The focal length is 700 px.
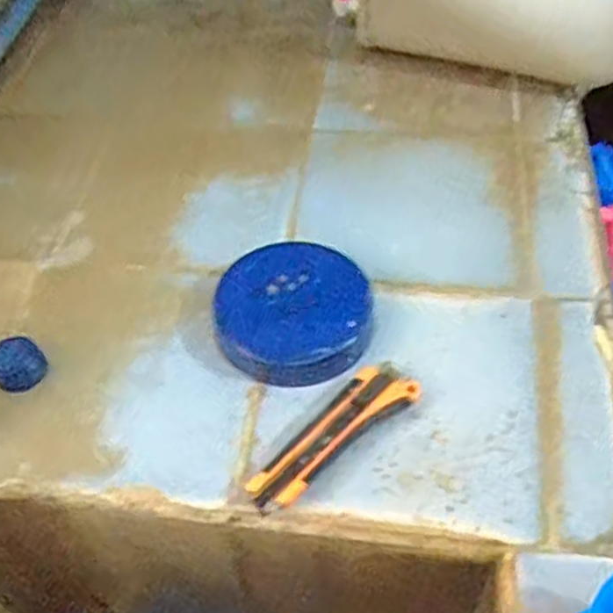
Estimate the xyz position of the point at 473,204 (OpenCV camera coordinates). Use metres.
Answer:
(0.146, -0.089, 0.616)

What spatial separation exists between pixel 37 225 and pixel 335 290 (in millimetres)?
297

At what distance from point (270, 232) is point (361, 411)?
0.208 metres

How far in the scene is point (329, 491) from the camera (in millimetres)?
445

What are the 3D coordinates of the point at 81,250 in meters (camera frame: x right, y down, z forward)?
(-0.196, -0.048, 0.604)

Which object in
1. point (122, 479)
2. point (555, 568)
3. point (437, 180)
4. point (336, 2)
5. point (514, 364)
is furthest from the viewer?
point (336, 2)

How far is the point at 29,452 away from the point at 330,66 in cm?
53.7

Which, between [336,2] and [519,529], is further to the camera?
[336,2]

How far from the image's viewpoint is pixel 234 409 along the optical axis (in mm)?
485

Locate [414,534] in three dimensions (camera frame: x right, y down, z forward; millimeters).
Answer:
(66, 140, 429)

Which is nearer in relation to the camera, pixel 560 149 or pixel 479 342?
pixel 479 342

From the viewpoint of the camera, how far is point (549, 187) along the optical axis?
64.2 centimetres

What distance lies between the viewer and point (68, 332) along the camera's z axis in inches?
21.27

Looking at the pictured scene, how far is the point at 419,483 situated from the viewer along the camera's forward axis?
17.65 inches

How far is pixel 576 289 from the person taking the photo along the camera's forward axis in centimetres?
55.5

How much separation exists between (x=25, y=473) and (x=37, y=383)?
0.077m

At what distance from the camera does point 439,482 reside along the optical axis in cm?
44.9

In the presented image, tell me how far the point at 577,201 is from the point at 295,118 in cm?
30.3

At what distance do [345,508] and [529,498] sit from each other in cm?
11.5

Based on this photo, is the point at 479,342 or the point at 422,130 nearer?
the point at 479,342

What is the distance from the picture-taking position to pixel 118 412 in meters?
0.495

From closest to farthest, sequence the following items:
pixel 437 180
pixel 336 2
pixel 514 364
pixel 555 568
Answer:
pixel 555 568
pixel 514 364
pixel 437 180
pixel 336 2

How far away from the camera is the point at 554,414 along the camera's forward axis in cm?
48.1
